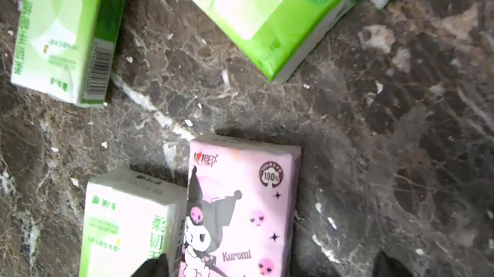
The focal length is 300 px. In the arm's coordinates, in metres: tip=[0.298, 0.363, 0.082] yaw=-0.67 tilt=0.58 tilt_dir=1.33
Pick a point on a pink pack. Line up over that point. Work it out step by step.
Pink pack: pixel (236, 227)
Where the gripper would land: (297, 217)
Offset right in the picture ≈ -0.027 m
Offset up in the picture ≈ -0.003 m
Picture right, in the arm's axes = (cos(yaw), sin(yaw)) = (cos(-0.67), sin(-0.67)) = (0.784, -0.621)
Picture up, in the arm's axes = (-sin(yaw), cos(yaw)) = (0.621, 0.784)
Move = offset right × picture right + offset up × picture up = -0.027 × (0.784, -0.621) + (-0.003) × (0.621, 0.784) = (-0.023, 0.014) m
Target = tip + move = (0.298, 0.363) + (-0.023, 0.014) = (0.275, 0.377) m
Distance to move = √((-0.023)² + 0.014²) = 0.027 m
Already lined up (within 0.02 m)? 0.027 ≥ 0.02, so no
